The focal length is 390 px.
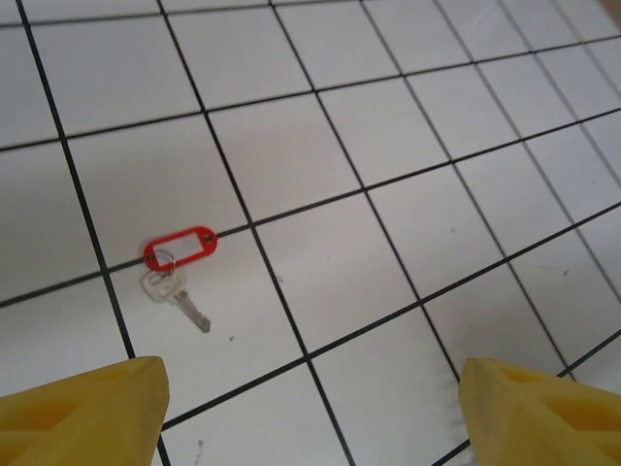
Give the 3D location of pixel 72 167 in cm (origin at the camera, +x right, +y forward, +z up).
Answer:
(-15.9, 25.6, 4.6)

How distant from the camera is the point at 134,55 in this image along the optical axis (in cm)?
29.8

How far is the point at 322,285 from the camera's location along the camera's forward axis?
0.278 meters

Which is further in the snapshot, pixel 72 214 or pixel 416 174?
pixel 416 174

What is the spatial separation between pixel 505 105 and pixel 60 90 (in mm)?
409

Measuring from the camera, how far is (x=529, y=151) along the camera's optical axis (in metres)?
0.390

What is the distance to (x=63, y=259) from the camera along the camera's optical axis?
236mm

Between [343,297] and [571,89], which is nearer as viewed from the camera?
[343,297]

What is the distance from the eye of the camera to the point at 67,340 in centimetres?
22.1

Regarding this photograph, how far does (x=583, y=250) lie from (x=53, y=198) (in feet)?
1.461

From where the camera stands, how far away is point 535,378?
0.078 meters

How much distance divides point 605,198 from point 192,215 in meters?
0.415

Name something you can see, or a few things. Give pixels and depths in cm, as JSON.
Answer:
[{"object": "red tag", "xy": [181, 247], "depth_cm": 25.8}, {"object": "key", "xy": [180, 296], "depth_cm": 24.7}]

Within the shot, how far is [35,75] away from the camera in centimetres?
27.0

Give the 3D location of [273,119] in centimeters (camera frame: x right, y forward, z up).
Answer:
(-2.9, 31.4, 9.4)

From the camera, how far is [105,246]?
24.5cm

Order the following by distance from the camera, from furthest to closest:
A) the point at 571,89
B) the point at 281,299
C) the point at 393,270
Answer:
the point at 571,89 → the point at 393,270 → the point at 281,299

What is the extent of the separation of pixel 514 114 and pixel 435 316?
251 mm
